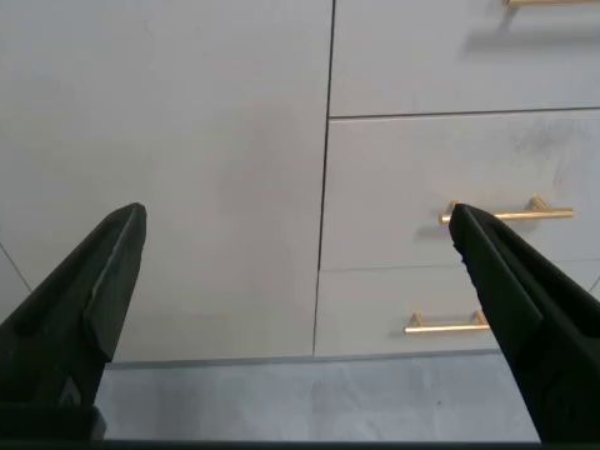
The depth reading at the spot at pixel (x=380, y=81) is 0.405 metres.
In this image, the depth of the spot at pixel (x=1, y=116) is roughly 0.384 metres.
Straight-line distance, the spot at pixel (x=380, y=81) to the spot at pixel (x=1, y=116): 0.375 metres.
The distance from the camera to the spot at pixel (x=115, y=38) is 0.348 metres.
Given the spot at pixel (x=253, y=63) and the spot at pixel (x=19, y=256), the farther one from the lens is the spot at pixel (x=19, y=256).
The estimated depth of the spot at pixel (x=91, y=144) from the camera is 0.422 metres.
